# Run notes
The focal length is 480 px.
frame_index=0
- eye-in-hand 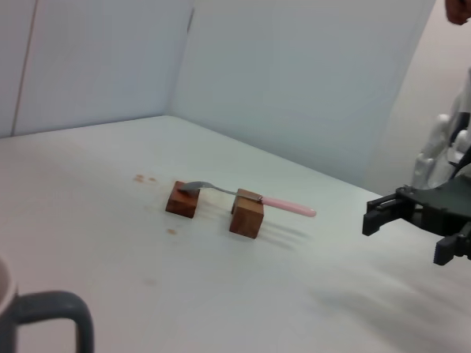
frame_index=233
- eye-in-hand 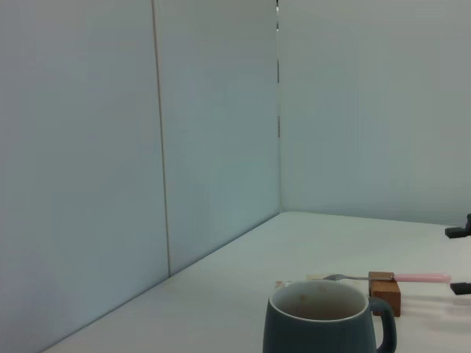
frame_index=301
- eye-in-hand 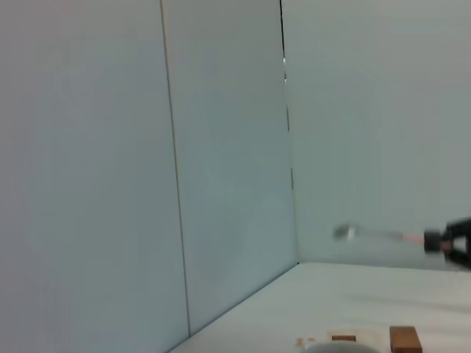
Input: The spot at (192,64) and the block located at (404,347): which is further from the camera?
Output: The spot at (192,64).
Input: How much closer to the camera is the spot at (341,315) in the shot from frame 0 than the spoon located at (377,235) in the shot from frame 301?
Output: 55 centimeters.
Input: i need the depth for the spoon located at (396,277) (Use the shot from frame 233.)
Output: ~57 centimeters.
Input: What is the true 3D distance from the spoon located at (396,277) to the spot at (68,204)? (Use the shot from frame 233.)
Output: ~38 centimeters.
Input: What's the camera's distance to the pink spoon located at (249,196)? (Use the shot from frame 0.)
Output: ~52 centimeters.
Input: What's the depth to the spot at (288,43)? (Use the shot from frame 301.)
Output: ~98 centimeters.
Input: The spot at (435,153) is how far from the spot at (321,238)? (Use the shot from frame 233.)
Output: ~27 centimeters.
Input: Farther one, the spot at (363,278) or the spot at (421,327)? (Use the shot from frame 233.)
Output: The spot at (363,278).
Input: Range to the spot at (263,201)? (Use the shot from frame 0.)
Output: ~53 centimeters.
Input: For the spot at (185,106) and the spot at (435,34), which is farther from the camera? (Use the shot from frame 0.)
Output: The spot at (435,34).
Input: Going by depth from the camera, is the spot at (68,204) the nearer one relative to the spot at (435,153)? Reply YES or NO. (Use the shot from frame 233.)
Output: YES.
